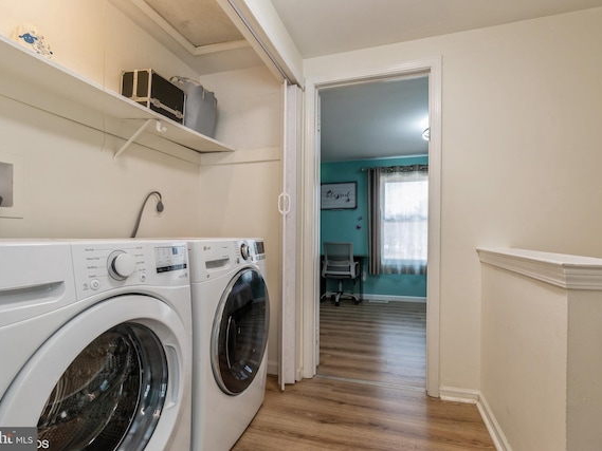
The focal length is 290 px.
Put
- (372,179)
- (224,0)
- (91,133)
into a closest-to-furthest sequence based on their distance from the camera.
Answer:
(224,0) → (91,133) → (372,179)

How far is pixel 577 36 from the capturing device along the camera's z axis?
1.60 meters

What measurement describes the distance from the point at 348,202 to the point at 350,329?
7.58 feet

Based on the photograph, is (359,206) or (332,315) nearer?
(332,315)

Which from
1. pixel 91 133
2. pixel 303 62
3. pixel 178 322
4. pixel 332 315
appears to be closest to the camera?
pixel 178 322

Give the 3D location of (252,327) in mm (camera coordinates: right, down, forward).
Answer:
(-243, 513, 1453)

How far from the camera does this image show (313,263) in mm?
2011

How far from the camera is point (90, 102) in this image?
134 cm

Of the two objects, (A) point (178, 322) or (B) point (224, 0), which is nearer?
(A) point (178, 322)

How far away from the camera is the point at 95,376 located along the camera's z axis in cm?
82

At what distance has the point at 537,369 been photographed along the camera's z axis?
101 centimetres

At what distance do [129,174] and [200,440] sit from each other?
1349mm

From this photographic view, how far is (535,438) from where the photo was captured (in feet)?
3.30

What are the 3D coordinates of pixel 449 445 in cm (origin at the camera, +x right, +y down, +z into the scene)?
(69, 102, 135)

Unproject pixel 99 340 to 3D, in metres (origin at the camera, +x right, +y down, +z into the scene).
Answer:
(-0.55, 0.32, 0.80)

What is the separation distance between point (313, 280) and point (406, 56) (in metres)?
1.58

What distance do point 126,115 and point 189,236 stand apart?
874mm

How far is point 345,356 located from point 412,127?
101 inches

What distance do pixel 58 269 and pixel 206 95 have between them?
63.3 inches

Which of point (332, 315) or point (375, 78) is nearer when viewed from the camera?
point (375, 78)

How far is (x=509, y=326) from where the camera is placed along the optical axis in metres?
1.30

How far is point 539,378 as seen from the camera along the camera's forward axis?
3.29 feet

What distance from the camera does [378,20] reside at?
1660 mm
